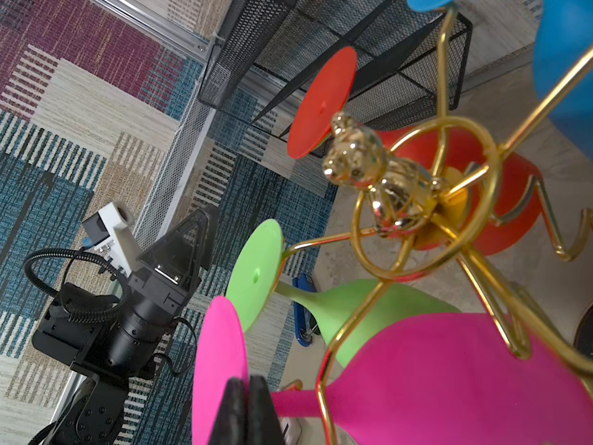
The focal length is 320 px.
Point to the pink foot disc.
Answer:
(219, 379)

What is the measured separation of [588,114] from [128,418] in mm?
788

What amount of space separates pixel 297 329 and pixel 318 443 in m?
0.18

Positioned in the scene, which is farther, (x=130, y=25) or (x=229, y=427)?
(x=130, y=25)

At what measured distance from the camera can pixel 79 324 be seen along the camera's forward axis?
0.31 meters

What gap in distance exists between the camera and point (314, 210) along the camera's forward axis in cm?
84.4

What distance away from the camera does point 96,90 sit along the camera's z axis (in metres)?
0.61

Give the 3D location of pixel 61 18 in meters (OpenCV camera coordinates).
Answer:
(-0.481, -0.393, 0.579)

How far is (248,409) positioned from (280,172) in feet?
2.44

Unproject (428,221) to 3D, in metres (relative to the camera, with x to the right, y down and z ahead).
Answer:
(0.049, -0.001, 0.131)

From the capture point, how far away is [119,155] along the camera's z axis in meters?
0.63

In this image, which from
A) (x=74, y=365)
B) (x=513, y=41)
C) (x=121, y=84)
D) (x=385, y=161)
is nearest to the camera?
(x=385, y=161)

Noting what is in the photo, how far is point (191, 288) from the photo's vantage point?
0.32m

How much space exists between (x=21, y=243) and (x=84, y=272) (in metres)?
0.12

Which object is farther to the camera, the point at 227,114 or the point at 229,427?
the point at 227,114

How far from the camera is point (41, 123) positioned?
0.56 m

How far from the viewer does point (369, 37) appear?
55.5 cm

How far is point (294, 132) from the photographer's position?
0.26m
